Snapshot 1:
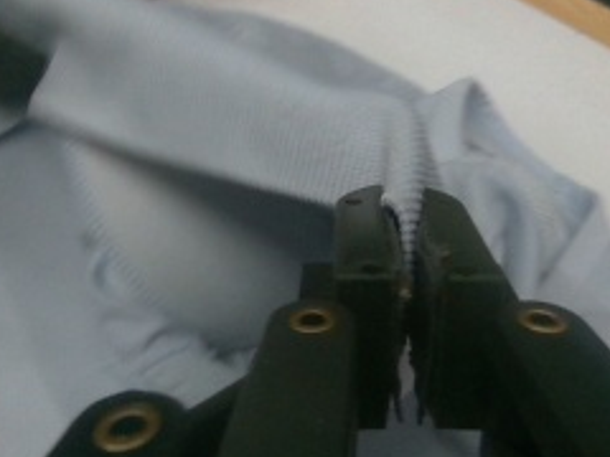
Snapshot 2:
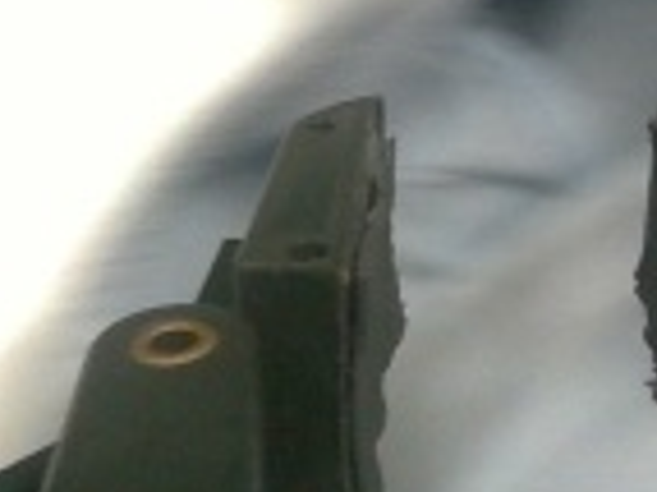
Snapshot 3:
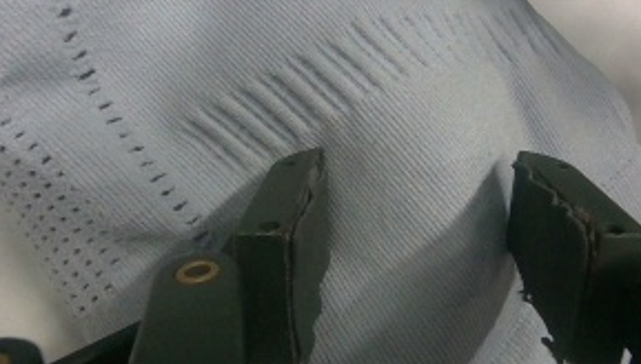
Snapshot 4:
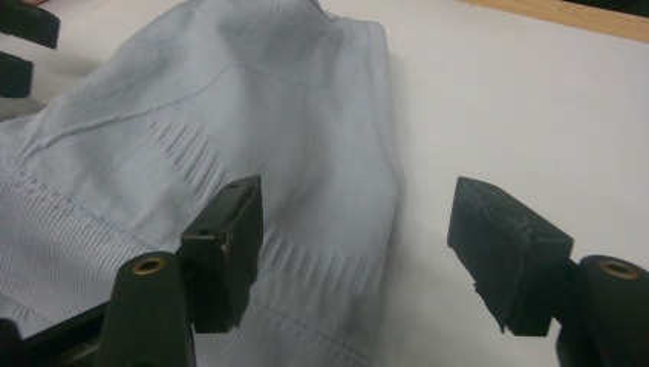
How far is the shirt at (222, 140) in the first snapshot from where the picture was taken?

~161 millimeters

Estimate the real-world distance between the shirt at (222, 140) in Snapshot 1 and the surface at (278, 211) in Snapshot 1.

~27 millimeters

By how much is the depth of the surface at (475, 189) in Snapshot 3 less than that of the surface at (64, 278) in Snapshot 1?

111 millimeters

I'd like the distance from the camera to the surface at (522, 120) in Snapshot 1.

~315 millimeters

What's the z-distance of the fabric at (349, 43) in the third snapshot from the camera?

~101 millimeters

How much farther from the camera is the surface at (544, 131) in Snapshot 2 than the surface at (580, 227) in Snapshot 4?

52 millimeters

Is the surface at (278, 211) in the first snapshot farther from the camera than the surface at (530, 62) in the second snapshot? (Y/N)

N

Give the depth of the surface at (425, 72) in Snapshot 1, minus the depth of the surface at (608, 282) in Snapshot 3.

271 millimeters

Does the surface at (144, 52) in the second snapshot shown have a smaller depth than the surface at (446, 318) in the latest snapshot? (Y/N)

N

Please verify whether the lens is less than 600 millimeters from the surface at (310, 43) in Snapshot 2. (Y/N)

Y

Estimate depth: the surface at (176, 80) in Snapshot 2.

~243 millimeters

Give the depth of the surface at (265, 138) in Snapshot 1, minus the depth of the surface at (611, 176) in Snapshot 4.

-56 millimeters

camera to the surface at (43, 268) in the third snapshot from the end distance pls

~212 millimeters

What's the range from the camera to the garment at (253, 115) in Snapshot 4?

~215 millimeters

